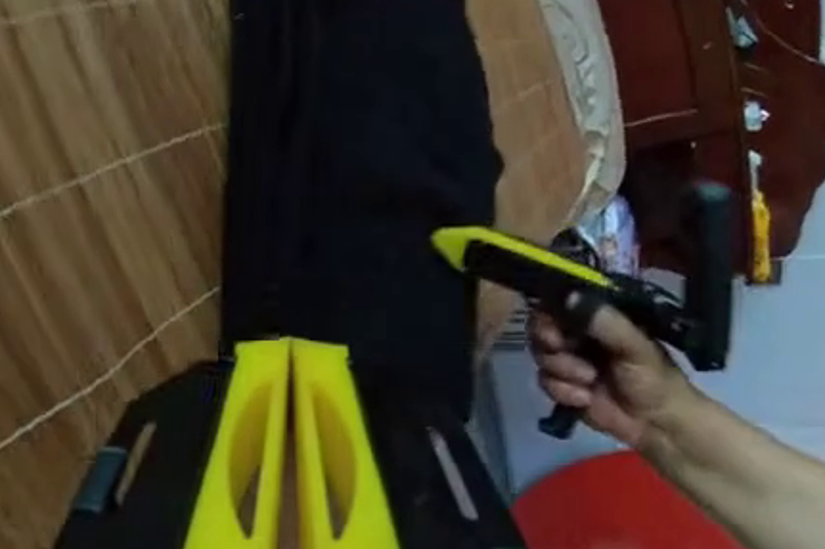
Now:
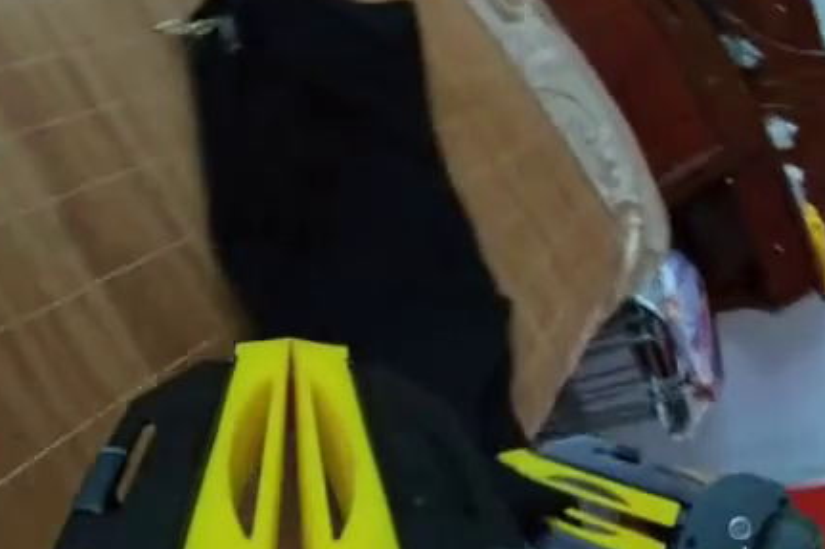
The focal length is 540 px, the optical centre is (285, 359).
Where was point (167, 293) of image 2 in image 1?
[156, 39]
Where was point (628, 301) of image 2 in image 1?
[570, 229]
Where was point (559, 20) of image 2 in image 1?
out of view
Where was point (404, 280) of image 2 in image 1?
[415, 119]
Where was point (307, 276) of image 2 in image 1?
[322, 74]
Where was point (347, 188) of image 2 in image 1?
out of view
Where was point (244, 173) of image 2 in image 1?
out of view
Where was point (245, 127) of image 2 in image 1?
out of view
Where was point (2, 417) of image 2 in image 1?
out of view
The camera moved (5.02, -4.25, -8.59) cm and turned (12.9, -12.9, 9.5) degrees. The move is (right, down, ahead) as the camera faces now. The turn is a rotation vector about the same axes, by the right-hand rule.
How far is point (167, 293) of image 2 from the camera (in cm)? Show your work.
In image 1: (156, 39)
Lens distortion: too large to triangulate
Depth by eye: about 33.5 cm
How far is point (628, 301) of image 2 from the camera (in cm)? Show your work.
In image 1: (570, 229)
Lens distortion: too large to triangulate
Depth by eye: about 99.6 cm
